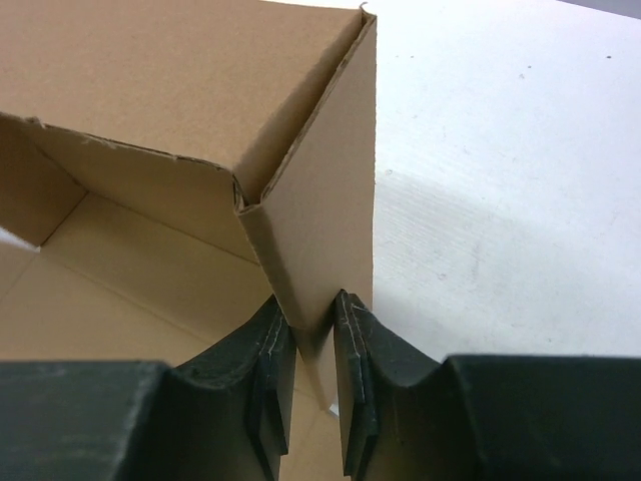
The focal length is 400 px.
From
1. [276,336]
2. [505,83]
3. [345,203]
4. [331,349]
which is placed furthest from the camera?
[505,83]

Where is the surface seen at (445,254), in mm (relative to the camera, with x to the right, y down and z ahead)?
(80, 9, 249)

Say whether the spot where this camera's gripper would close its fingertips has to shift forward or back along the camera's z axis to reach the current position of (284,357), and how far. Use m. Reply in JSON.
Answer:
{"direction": "back", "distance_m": 0.036}

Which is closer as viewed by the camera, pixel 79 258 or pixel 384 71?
pixel 79 258

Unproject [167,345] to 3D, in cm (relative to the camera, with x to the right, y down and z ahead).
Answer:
(-9.2, 6.5, 24.0)

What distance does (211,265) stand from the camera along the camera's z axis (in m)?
0.252

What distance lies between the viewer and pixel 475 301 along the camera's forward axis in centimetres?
23.2

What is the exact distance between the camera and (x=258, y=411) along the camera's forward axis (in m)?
0.076

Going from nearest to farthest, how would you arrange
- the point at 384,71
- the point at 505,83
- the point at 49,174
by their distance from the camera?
the point at 49,174 < the point at 505,83 < the point at 384,71

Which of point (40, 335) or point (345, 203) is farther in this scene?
point (40, 335)

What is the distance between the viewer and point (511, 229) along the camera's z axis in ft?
0.812

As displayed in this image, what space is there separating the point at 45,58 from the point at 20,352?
209mm

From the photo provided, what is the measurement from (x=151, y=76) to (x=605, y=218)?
0.855ft

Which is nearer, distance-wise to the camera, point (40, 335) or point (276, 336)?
point (276, 336)

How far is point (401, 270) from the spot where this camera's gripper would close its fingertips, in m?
0.114

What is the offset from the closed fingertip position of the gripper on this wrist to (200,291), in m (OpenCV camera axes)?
(-0.071, 0.014, 0.100)

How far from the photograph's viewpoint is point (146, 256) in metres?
0.267

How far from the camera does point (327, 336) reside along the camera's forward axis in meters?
0.145

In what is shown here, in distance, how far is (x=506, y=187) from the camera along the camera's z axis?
0.261 m

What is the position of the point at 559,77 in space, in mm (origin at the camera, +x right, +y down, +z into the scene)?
(181, -121, 293)

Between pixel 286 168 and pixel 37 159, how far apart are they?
243 millimetres

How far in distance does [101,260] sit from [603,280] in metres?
0.320

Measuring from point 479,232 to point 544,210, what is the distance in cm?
4.4

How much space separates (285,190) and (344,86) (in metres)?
0.037

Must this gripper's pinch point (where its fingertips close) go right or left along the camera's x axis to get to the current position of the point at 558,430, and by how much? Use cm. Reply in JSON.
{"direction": "right", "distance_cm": 2.1}

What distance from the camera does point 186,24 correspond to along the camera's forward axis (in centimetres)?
11.9

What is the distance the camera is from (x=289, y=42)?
10.5 cm
